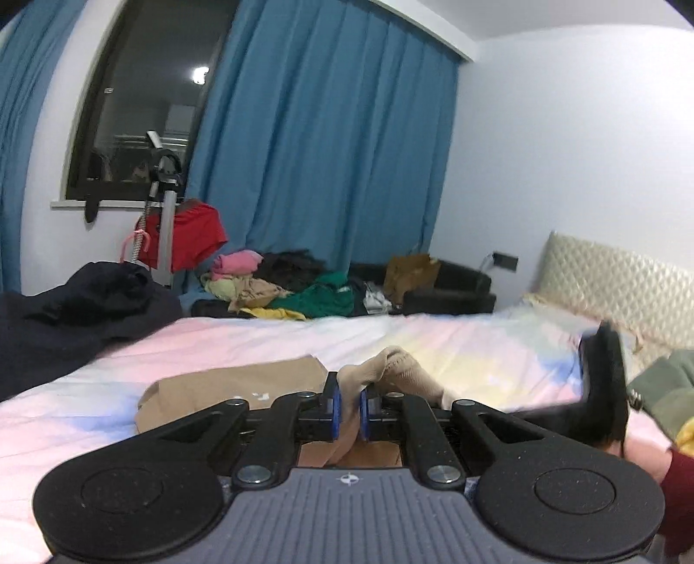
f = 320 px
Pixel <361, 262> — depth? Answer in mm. 2072 mm
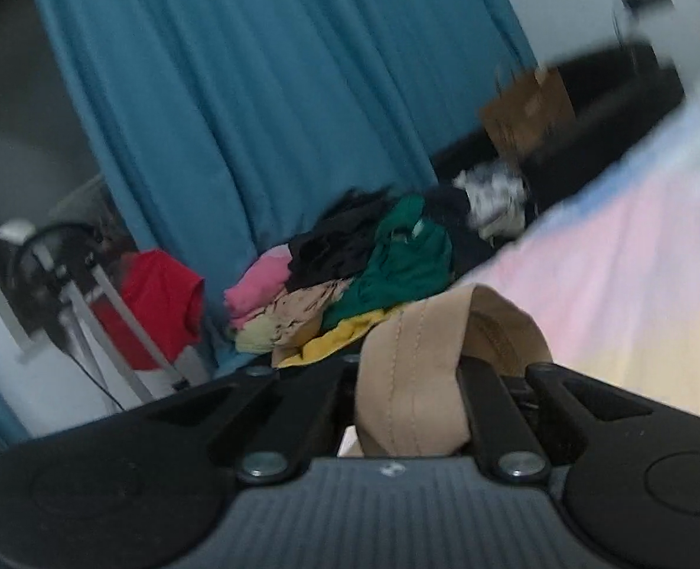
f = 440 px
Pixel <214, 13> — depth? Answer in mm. 1225 mm
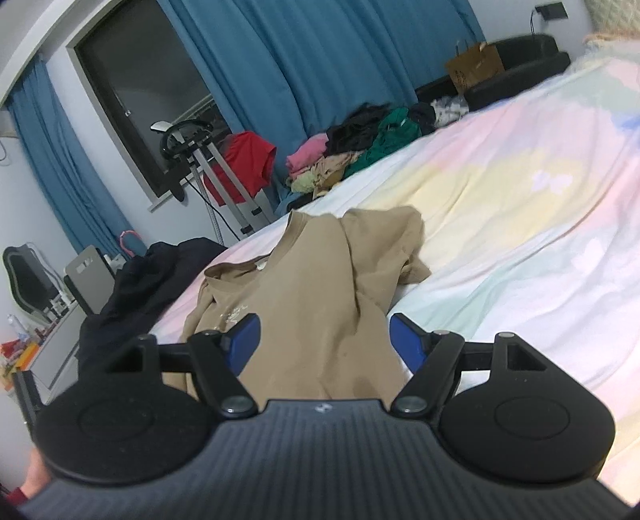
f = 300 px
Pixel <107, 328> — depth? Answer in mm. 541 mm
